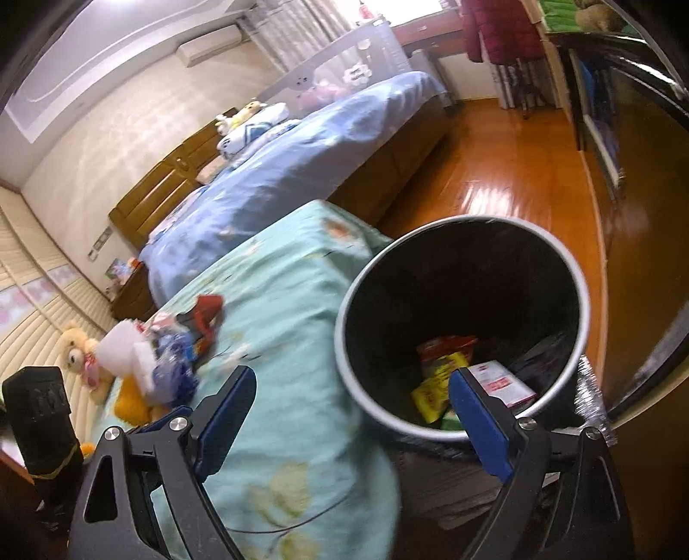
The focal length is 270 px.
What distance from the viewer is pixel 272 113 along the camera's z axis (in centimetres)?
140.1

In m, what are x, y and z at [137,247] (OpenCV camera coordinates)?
(-1.816, -0.416, 1.714)

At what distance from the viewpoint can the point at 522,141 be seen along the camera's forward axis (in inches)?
40.20

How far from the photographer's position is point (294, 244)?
303 mm

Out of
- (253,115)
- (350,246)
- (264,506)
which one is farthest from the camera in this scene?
(253,115)

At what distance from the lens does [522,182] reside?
2.778 ft

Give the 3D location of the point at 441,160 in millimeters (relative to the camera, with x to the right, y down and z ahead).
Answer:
(492, -731, 1232)

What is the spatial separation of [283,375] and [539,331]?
0.716ft

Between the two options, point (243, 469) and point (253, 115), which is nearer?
point (243, 469)

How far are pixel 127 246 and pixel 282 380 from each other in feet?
7.969

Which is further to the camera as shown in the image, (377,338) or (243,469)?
(377,338)

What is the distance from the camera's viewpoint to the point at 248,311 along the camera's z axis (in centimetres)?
27.6

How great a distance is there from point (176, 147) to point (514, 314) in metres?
2.765

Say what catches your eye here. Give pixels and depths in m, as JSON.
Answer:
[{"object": "floor", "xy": [517, 181], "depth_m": 0.866}, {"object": "bin", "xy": [461, 332], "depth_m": 0.287}]

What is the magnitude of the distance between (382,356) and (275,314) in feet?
0.354

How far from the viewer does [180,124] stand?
175.6 centimetres

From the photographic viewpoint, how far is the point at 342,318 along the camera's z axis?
0.723 feet

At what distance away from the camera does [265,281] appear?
0.292 metres
